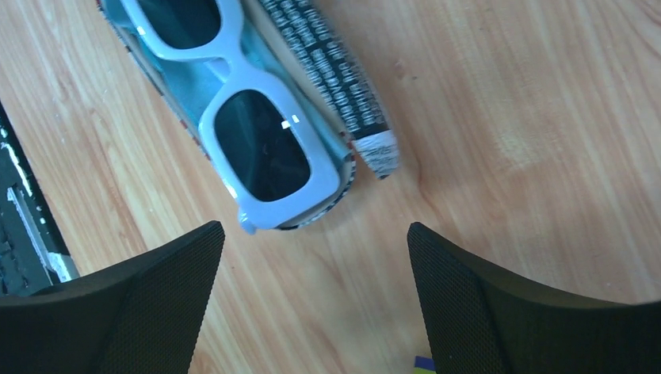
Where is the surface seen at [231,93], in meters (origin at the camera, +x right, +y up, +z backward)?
(-0.043, 0.041, -0.148)

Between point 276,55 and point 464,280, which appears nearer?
point 464,280

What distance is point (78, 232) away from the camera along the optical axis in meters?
0.241

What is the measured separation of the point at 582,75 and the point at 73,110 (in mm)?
293

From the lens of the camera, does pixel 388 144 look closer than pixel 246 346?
Yes

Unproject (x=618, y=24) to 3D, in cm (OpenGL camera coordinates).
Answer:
(11.9, 6.7, -14.0)

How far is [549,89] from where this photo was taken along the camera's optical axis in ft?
0.493

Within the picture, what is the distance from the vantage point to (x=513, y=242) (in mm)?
163

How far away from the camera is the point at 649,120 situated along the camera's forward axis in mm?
142

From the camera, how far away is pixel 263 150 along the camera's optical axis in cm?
15.3

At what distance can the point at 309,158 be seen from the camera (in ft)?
0.496

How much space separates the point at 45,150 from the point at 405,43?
0.254 m

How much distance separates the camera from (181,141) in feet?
0.677

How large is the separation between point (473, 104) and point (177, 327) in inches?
5.96

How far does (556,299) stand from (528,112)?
0.360 feet

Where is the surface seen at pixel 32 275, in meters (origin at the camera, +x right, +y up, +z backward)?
(-0.232, -0.069, -0.261)

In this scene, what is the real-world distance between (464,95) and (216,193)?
147 mm

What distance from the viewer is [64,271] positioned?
0.252 meters

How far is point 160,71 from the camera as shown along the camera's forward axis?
16.1 cm

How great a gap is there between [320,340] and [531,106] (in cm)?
16.5

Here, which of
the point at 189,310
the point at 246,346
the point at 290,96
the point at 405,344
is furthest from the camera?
the point at 246,346

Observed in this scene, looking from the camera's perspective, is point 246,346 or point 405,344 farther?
point 246,346

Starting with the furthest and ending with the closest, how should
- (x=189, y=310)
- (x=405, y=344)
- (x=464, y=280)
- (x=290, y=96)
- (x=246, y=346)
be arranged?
(x=246, y=346) > (x=405, y=344) > (x=290, y=96) > (x=189, y=310) > (x=464, y=280)
